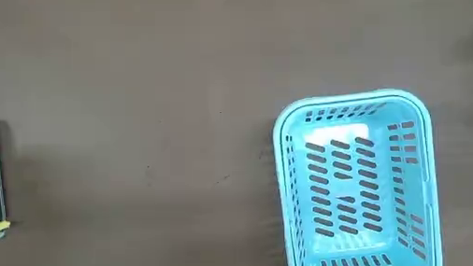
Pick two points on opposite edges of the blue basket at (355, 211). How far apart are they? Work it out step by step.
Actual size: about 19.8 cm
Edge pixels: (281, 208), (436, 190)
Size in pixels = sqrt((436 - 281)^2 + (208 - 190)^2) = 156 px
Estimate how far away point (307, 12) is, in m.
0.597
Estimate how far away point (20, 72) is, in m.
0.610
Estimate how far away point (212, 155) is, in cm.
61.5
